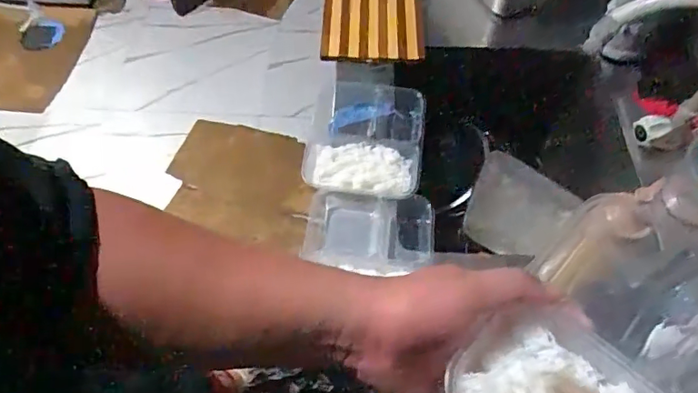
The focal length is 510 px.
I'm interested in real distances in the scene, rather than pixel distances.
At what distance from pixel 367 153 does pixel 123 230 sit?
50.7cm

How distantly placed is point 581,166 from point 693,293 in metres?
0.350

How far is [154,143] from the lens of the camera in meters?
1.868

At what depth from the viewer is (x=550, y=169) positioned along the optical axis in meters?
0.964

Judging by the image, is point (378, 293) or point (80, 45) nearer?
point (378, 293)

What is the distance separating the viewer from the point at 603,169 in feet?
3.001

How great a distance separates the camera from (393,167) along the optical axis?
799 mm

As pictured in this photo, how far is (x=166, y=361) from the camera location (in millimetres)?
362

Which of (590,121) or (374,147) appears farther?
(590,121)

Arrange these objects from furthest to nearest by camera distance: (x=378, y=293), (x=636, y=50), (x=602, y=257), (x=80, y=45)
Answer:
(x=80, y=45)
(x=636, y=50)
(x=602, y=257)
(x=378, y=293)

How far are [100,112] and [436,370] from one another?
5.932 feet

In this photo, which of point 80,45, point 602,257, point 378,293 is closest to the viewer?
point 378,293

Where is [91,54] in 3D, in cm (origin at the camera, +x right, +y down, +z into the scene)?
(-95.8, -52.9, 190.2)

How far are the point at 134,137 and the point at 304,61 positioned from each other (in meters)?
0.673

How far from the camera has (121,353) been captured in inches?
13.87

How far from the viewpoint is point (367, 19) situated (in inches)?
45.68

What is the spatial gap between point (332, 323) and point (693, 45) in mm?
806

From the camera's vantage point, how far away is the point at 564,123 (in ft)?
3.106

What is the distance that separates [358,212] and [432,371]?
45.8 centimetres

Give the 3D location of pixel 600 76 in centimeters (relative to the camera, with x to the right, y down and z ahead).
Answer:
(44.5, -21.2, 90.6)

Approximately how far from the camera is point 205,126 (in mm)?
1816

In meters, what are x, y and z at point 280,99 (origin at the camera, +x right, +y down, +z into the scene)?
(-0.263, -0.370, 1.957)

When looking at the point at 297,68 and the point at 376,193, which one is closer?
the point at 376,193
